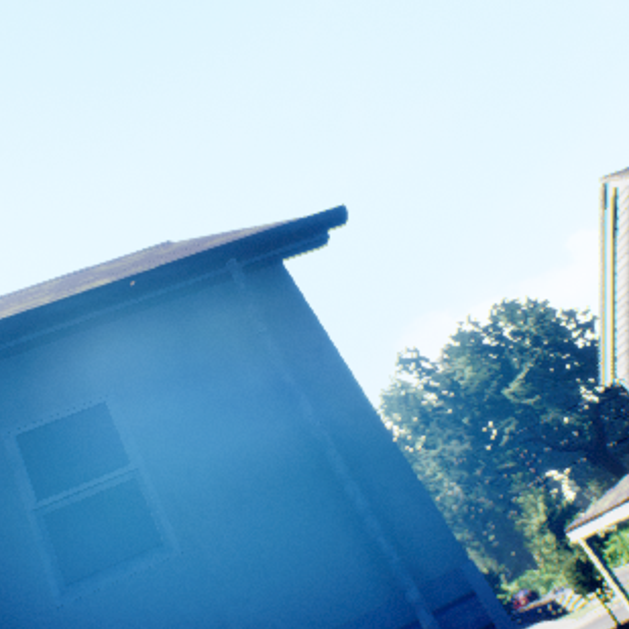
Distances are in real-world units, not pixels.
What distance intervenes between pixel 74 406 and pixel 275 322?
2.06 meters

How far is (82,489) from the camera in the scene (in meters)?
5.06

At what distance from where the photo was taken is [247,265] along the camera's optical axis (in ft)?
21.2

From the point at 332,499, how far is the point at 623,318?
1992 centimetres

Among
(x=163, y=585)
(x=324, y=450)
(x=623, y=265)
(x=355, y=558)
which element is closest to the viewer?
(x=163, y=585)

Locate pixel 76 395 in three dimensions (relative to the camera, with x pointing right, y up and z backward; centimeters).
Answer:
(-214, -74, -551)

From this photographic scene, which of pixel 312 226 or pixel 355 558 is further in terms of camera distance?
pixel 312 226

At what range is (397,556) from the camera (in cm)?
517

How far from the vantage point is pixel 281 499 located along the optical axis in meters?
5.36

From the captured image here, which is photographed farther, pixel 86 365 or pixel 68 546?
pixel 68 546

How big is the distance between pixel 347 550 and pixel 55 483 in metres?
9.73

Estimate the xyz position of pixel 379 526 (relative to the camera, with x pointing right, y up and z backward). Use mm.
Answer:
(479, -1709, -5267)

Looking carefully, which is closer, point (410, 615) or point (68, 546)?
point (410, 615)

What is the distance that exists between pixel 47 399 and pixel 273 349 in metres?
2.09

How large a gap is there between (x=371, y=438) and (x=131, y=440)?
210 cm

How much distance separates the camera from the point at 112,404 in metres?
5.52

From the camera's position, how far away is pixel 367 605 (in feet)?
16.5

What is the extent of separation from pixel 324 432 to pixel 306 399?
335 millimetres

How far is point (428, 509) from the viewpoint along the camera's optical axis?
5.56 meters

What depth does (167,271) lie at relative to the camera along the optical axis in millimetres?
5911

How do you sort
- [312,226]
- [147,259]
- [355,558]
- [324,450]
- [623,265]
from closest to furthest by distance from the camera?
[355,558], [324,450], [312,226], [147,259], [623,265]

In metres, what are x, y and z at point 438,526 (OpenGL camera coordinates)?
(0.97, -1.76, -5.50)

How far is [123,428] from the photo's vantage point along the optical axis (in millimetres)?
5410
